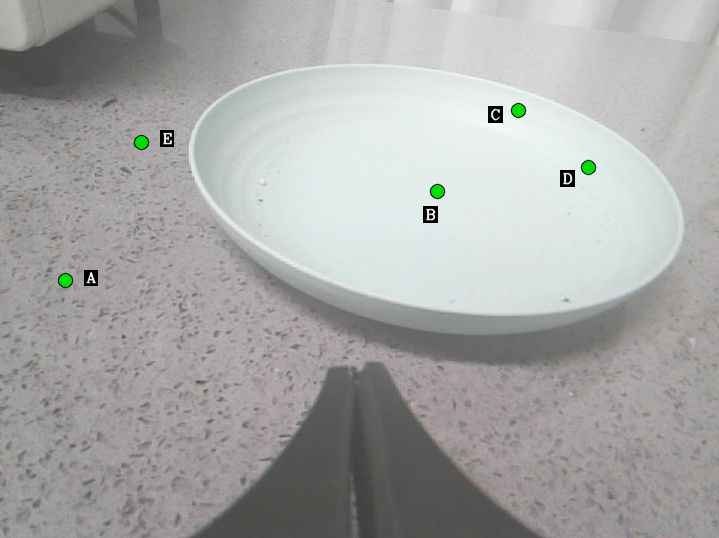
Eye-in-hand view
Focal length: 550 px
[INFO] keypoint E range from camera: 0.272 m.
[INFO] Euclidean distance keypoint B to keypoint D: 0.078 m.
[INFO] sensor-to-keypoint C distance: 0.302 m.
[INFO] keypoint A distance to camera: 0.191 m.
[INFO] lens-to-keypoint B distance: 0.259 m.
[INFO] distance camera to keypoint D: 0.271 m.
